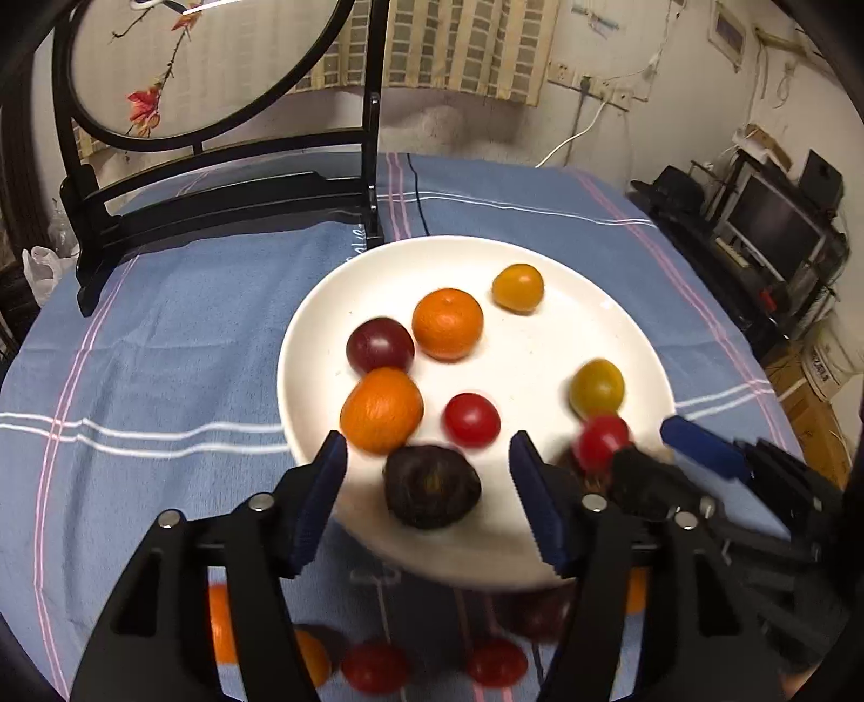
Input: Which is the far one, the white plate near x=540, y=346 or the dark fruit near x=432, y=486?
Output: The white plate.
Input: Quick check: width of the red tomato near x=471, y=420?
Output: About 3.0 cm across.
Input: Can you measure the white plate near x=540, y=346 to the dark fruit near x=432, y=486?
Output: About 14.4 cm.
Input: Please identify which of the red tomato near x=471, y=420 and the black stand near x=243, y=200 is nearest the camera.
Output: The red tomato is the nearer one.
